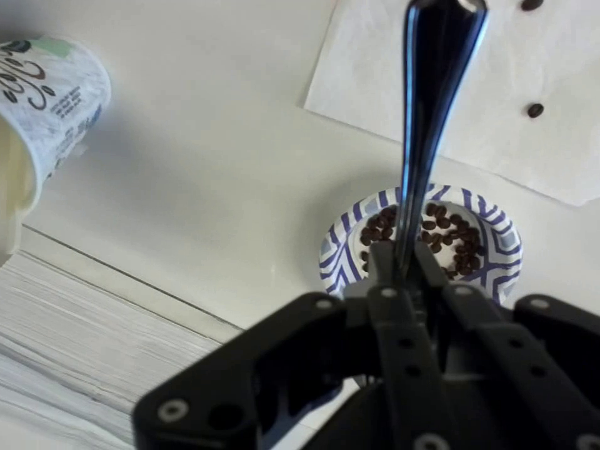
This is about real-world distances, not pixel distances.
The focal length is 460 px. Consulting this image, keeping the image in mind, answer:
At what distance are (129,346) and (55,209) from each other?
13.3 cm

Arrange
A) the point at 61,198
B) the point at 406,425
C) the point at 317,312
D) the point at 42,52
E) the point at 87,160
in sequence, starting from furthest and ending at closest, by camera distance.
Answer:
the point at 61,198
the point at 87,160
the point at 42,52
the point at 317,312
the point at 406,425

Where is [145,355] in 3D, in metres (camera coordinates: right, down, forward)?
(-0.137, 0.116, 0.414)

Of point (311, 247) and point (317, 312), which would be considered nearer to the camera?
point (317, 312)

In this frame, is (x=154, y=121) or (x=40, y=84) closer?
(x=40, y=84)

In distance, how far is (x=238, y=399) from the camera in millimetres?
89

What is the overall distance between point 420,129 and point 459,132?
0.203 meters

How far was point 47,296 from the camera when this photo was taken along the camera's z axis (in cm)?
40.3

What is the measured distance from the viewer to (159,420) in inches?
3.23

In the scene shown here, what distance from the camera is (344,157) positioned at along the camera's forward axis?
0.332 meters

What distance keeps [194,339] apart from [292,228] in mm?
164

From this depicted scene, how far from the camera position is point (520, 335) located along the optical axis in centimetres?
9.9

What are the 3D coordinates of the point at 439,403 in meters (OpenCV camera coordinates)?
(0.024, 0.030, 0.077)

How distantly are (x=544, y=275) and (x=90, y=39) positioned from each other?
1.252 feet

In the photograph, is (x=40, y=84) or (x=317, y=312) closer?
(x=317, y=312)

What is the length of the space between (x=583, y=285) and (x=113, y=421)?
0.389 metres

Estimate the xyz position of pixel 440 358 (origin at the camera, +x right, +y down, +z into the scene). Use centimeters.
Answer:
(3.9, 3.7, 12.7)

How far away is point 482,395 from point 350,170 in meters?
0.259

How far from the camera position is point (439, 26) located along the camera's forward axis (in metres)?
0.107

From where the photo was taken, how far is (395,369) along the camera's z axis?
88 millimetres

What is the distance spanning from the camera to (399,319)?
109mm

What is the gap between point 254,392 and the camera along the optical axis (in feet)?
0.304

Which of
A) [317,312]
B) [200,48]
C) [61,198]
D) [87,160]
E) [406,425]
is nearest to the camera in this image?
[406,425]
